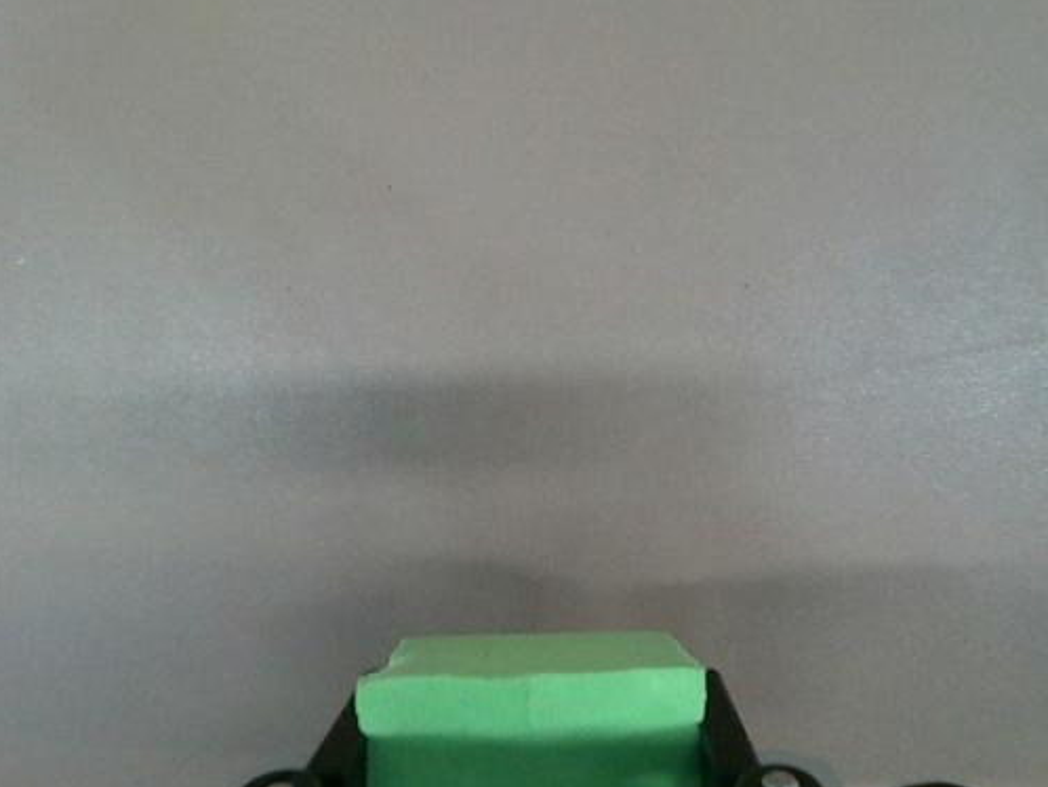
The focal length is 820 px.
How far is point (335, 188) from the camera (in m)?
0.266
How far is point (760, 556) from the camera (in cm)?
25.1
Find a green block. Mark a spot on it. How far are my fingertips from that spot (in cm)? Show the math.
Where the fingertips would meet: pixel (544, 703), depth ≈ 16.4 cm
Green block: pixel (535, 762), depth ≈ 12.8 cm
Ahead = object depth − fingertip depth = 12.8 − 16.4 = -3.6 cm
Right of the fingertips ≈ 0.1 cm
Down from the fingertips ≈ -0.4 cm
Distance = √(ahead² + right² + down²) = √((-3.6)² + 0.1² + (-0.4)²) = 3.6 cm
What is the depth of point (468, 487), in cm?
26.3
